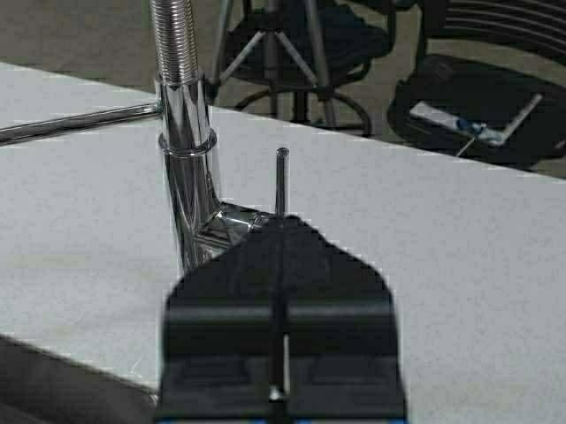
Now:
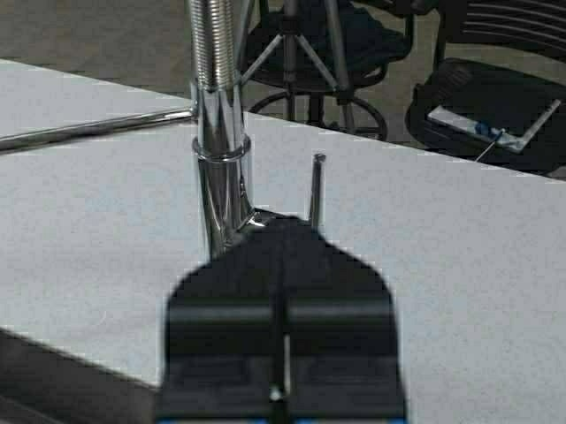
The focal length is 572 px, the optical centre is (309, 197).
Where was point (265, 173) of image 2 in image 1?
[243, 170]
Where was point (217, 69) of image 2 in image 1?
[180, 65]
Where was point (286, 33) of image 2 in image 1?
[266, 32]
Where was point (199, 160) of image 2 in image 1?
[165, 155]
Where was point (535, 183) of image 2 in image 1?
[507, 176]
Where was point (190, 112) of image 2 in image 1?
[155, 108]
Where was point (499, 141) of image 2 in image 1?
[480, 136]
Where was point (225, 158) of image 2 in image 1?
[190, 153]
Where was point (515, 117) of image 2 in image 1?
[496, 112]
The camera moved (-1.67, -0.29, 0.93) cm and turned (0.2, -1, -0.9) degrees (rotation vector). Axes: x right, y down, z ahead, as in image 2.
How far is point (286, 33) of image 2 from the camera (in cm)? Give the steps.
In image 1: (266, 32)
Lens distortion: small
Corrected for the turn = (266, 32) rotated by (-0.2, 1, 0.9) degrees = (279, 34)
Disparity in x = 279 − 286 = -7 px, too small to triangulate
Depth by eye ≈ 120.7 cm
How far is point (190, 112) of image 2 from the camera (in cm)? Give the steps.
In image 1: (155, 108)
Lens distortion: small
Corrected for the turn = (155, 108) rotated by (-0.2, 1, 0.9) degrees = (167, 108)
Disparity in x = 167 − 190 = -23 px
Pixels from centre = 167 − 309 = -142 px
Depth = (focal length × move right − pixels from centre × move ahead) / disparity = (572 × (-1.67) − (-142) × 0.93) / (-23) = (-955.24 − (-132.06)) / (-23) = -823.18 / (-23) = 35.8 cm
